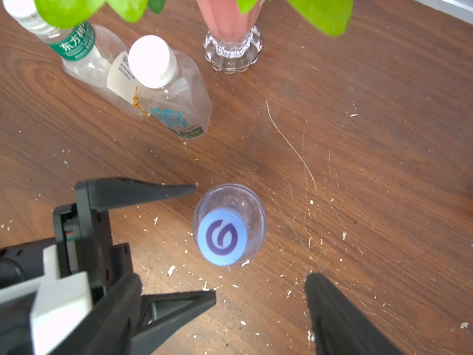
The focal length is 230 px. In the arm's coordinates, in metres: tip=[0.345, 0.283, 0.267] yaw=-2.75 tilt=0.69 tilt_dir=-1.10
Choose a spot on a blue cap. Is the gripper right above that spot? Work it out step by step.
Blue cap: pixel (223, 231)
Where the gripper would land: (220, 260)
Error right in the picture ≈ 0.002 m
Error up in the picture ≈ 0.016 m
Picture right, in the arm's axes = (cos(yaw), sin(yaw)) = (cos(-2.75), sin(-2.75)) = (-0.924, -0.382)
Picture up, in the arm's axes = (-sin(yaw), cos(yaw)) = (0.382, -0.924)
Move = error right * picture right + error up * picture up = 0.002 * (-0.924, -0.382) + 0.016 * (0.382, -0.924) = (0.004, -0.016) m
New position = tip + move = (0.345, 0.283) + (0.004, -0.016) = (0.349, 0.267) m
Length of the move = sqrt(0.004^2 + (-0.016)^2) = 0.016 m
Lined up (within 0.02 m)? 0.016 < 0.02, so yes
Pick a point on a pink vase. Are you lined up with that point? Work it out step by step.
Pink vase: pixel (233, 42)
Where the gripper would land: (220, 260)
Error right in the picture ≈ 0.013 m
Error up in the picture ≈ 0.242 m
Picture right, in the arm's axes = (cos(yaw), sin(yaw)) = (cos(-2.75), sin(-2.75)) = (-0.924, -0.382)
Picture up, in the arm's axes = (-sin(yaw), cos(yaw)) = (0.382, -0.924)
Move = error right * picture right + error up * picture up = 0.013 * (-0.924, -0.382) + 0.242 * (0.382, -0.924) = (0.080, -0.229) m
New position = tip + move = (0.345, 0.283) + (0.080, -0.229) = (0.425, 0.054) m
Length of the move = sqrt(0.080^2 + (-0.229)^2) = 0.243 m
Lined up (within 0.02 m)? 0.243 >= 0.02, so no
